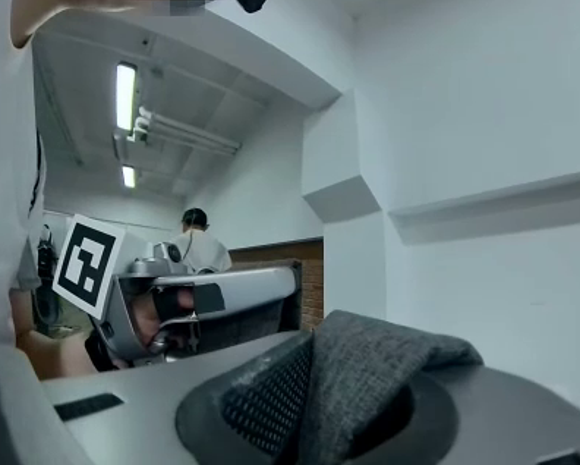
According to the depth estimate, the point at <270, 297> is 15.9 centimetres from the camera.
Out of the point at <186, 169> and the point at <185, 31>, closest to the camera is the point at <185, 31>.
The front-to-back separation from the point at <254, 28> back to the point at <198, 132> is 208.9 centimetres.
